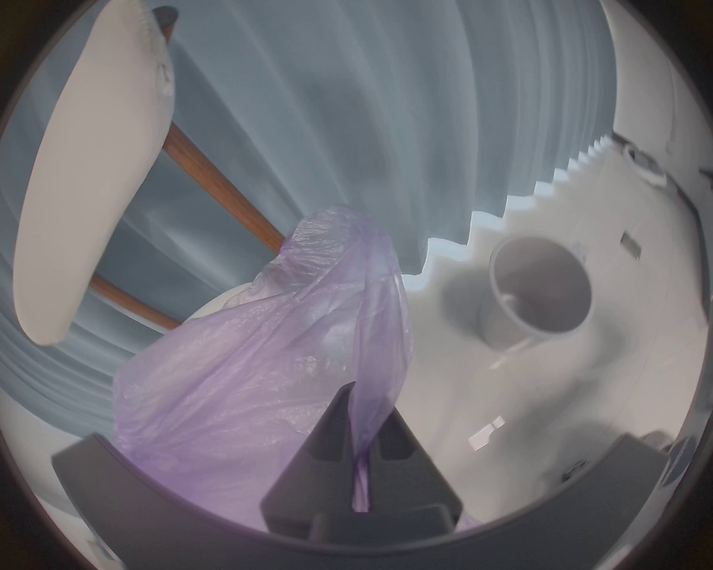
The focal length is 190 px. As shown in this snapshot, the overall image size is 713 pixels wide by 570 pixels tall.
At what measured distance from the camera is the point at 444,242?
2.431 feet

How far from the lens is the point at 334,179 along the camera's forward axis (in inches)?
14.48

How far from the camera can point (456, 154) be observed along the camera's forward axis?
400mm

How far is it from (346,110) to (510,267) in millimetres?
527

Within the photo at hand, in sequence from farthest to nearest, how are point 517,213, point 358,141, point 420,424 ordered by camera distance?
1. point 517,213
2. point 420,424
3. point 358,141

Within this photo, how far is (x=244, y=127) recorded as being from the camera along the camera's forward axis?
21.7 centimetres

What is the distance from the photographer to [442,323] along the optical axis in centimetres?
59.7

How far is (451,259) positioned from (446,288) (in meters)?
0.129

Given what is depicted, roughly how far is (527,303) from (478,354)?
236mm

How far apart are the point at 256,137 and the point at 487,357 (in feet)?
2.437

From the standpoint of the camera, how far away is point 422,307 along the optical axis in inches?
25.90

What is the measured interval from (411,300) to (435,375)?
0.278m

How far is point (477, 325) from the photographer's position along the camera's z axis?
0.540 meters

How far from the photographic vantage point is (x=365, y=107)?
0.873 feet

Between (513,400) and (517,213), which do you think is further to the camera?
(517,213)

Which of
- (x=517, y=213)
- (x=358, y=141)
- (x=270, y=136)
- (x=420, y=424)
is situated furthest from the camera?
(x=517, y=213)

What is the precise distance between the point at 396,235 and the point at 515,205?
621mm

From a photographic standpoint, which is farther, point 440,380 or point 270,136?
point 440,380

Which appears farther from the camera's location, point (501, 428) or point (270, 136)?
point (501, 428)

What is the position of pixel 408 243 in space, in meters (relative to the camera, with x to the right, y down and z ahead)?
(0.159, -0.131, 0.575)

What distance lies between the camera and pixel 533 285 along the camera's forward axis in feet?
1.449

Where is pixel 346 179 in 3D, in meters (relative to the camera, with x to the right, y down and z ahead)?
(-0.022, -0.240, 0.400)

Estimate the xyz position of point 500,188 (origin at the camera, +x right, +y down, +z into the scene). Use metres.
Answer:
(0.515, -0.349, 0.544)
